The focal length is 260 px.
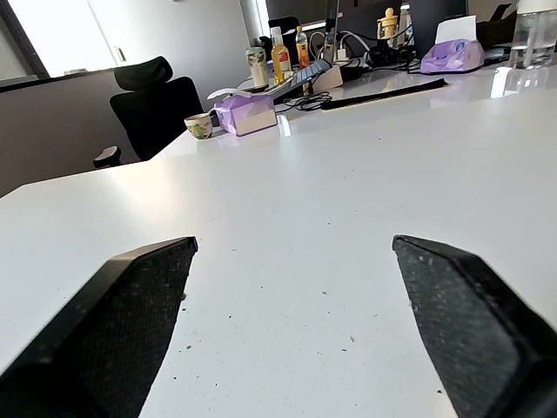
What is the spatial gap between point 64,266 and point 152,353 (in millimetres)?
283

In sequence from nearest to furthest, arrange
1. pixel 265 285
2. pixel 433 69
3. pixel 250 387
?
1. pixel 250 387
2. pixel 265 285
3. pixel 433 69

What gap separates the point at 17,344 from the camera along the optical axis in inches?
7.58

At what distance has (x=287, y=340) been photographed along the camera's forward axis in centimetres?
15.8

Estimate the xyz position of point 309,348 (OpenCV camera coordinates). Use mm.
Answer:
(13, 70, 152)

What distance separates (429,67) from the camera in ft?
2.310

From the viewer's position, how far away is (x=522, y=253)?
179 millimetres

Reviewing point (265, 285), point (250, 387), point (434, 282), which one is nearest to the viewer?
point (434, 282)

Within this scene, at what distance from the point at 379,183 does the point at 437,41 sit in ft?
2.061

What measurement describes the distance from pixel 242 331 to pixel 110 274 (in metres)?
0.120

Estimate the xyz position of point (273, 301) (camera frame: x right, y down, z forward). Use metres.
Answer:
(-0.009, 0.053, 0.184)

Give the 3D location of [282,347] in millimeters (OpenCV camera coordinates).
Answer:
(-2, 71, 155)

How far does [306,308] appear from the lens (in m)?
0.175

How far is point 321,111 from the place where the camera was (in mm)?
663

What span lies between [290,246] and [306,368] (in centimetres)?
10.9

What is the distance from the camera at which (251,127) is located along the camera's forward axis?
0.607 m

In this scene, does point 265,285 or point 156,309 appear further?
point 265,285

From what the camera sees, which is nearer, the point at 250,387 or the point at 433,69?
the point at 250,387

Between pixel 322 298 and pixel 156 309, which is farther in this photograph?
pixel 322 298

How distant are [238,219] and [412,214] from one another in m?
0.175

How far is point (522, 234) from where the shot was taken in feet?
0.637

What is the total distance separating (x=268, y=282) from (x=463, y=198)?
198 millimetres

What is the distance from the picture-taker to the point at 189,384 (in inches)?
5.72
